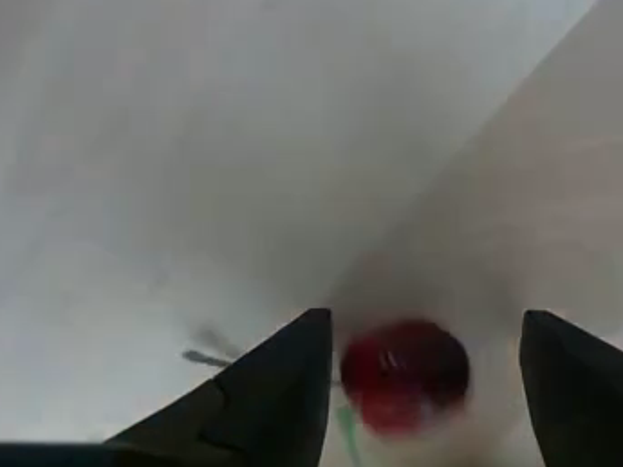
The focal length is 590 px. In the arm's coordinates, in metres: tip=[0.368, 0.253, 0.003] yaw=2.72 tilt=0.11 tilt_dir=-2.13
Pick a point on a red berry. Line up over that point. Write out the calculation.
Red berry: at (403, 372)
Going straight down, the gripper lands at: (412, 299)
Error right in the picture ≈ -0.002 m
Error up in the picture ≈ -0.015 m
Picture right, in the arm's axes = (cos(yaw), sin(yaw)) = (cos(2.72), sin(2.72)) = (-0.912, 0.409)
Picture up, in the arm's axes = (-sin(yaw), cos(yaw)) = (-0.409, -0.912)
Move = error right × picture right + error up × picture up = -0.002 × (-0.912, 0.409) + (-0.015) × (-0.409, -0.912) = (0.008, 0.013) m
Target = tip + move = (0.368, 0.253) + (0.008, 0.013) = (0.376, 0.266) m
Length of the move = √(0.008² + 0.013²) = 0.015 m
Already lined up (within 0.02 m)? 0.015 < 0.02, so yes
